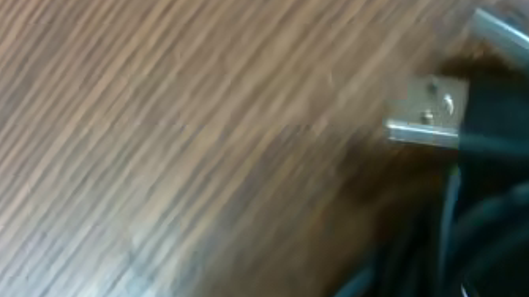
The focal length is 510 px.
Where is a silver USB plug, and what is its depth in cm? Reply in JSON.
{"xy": [428, 111], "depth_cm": 10.8}
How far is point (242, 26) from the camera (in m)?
0.110
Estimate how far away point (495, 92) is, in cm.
10.5
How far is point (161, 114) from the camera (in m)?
0.112
